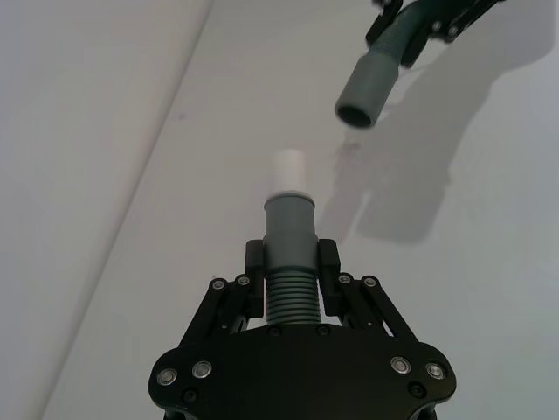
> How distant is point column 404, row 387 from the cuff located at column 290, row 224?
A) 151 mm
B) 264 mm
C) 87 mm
C
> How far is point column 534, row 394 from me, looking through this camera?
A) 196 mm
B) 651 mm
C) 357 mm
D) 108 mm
A
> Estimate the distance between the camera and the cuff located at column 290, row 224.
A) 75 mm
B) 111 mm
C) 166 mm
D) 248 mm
C
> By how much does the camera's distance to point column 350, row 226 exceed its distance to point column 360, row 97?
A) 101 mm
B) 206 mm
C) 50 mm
A
